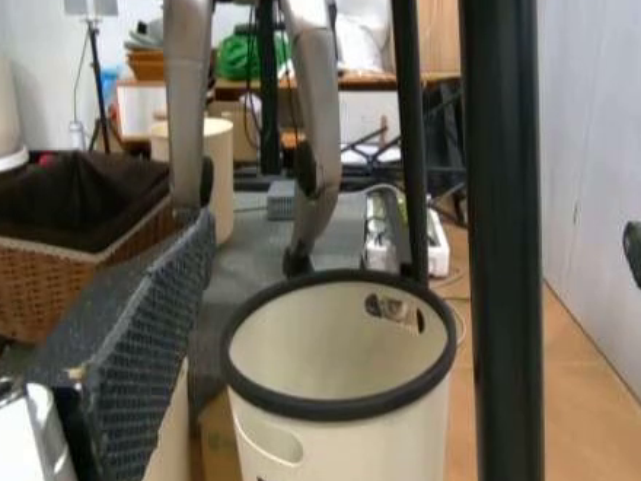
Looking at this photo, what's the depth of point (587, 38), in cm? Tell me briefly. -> That's 119.0 centimeters.
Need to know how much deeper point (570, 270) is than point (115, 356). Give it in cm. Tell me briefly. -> I'd say 122.4 centimeters.
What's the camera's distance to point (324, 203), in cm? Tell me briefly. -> Around 106.4 centimeters.
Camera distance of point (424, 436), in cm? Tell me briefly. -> About 40.7 centimeters.
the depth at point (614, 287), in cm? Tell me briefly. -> About 110.4 centimeters.
